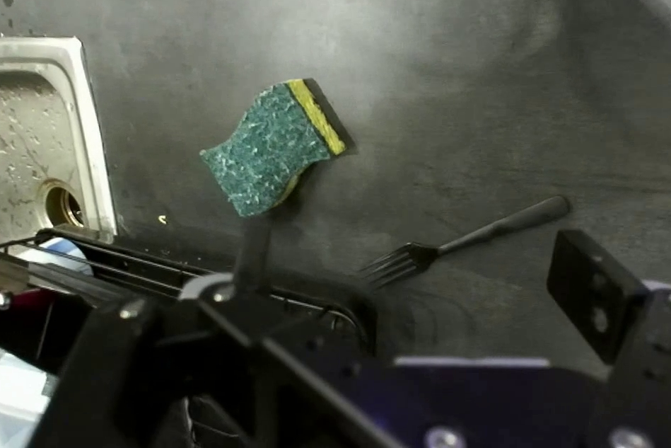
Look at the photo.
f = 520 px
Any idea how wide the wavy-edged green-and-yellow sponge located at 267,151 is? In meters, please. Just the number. 0.068
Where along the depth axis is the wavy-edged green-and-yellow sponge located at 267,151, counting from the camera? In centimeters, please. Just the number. 41.2
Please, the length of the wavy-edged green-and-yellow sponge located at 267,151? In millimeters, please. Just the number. 117
